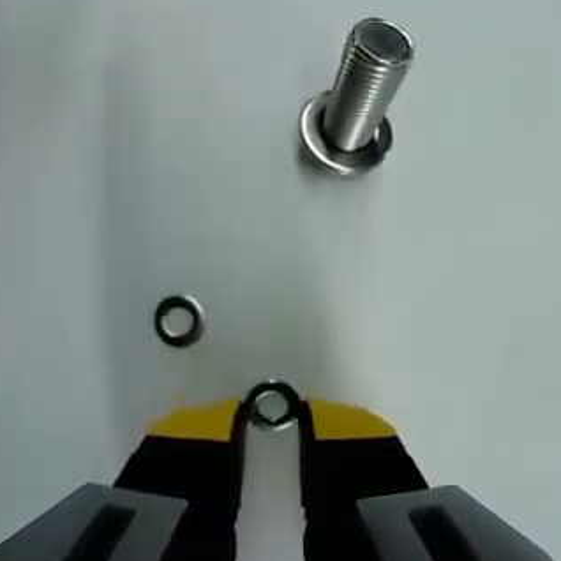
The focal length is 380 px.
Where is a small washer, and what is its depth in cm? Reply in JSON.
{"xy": [180, 321], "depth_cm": 13.4}
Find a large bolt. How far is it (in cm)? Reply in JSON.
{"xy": [357, 87], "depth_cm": 9.9}
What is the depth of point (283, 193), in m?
0.145
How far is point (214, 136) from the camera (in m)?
0.152
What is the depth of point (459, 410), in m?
0.123
